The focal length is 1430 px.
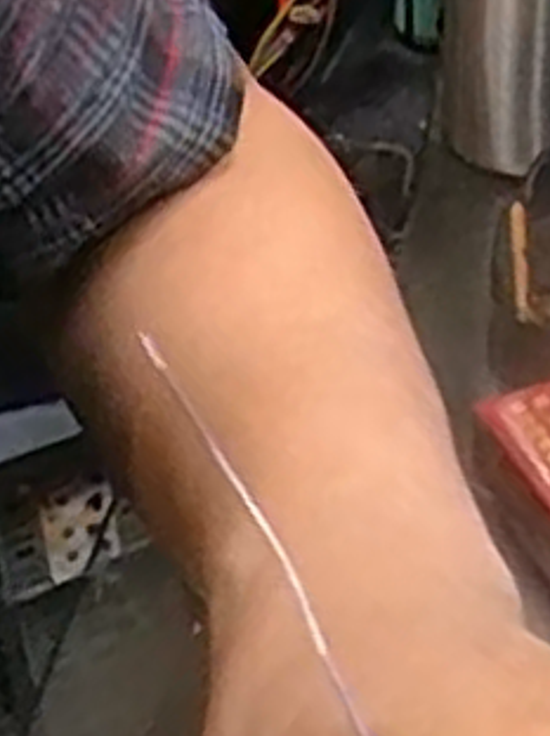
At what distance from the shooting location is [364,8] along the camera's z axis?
2.799 feet

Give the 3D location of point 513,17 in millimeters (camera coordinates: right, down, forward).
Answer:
(80, -118, 471)

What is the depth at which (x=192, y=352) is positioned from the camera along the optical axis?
0.329 metres

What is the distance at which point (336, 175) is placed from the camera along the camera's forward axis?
41.2 cm

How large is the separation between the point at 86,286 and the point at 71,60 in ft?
0.197

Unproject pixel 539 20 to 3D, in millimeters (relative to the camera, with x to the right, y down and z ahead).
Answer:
(90, -118, 476)

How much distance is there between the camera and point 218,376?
0.320 m

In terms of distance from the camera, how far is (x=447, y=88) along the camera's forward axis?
1.705 feet

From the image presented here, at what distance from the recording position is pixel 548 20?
1.557 ft

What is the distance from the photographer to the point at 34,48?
334 millimetres

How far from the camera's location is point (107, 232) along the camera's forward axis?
0.370 m

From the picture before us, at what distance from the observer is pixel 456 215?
515 mm

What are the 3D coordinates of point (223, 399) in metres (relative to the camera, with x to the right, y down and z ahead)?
(-0.011, 0.007, 0.314)
